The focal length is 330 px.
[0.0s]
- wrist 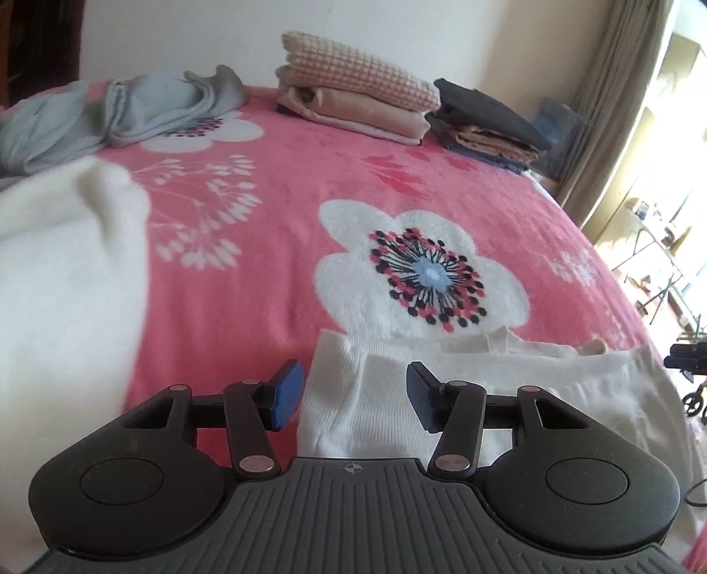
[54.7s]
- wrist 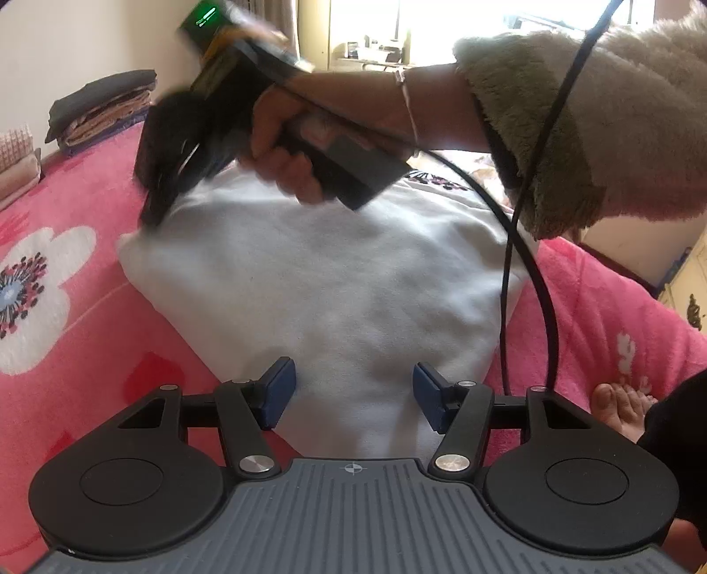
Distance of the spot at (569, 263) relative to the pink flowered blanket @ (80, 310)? 448 mm
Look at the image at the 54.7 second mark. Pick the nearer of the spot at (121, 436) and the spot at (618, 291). the spot at (121, 436)
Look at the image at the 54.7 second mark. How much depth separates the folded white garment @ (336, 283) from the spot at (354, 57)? 1327 mm
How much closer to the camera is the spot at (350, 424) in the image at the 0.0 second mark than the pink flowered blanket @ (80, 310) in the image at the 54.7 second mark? 38 mm
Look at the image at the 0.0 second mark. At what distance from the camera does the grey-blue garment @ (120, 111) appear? 321 mm
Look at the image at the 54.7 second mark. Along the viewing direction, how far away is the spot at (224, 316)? 181 mm
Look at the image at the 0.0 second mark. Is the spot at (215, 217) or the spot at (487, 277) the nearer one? the spot at (215, 217)
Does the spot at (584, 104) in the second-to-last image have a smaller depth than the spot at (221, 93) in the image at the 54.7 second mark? no
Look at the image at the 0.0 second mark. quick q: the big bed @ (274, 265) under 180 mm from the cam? no
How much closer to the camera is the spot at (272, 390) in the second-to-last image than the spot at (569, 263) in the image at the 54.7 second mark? 179 mm
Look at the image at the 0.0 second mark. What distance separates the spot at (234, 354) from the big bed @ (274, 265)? 90 mm
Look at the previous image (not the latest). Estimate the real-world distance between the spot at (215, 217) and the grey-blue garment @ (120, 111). 271 mm
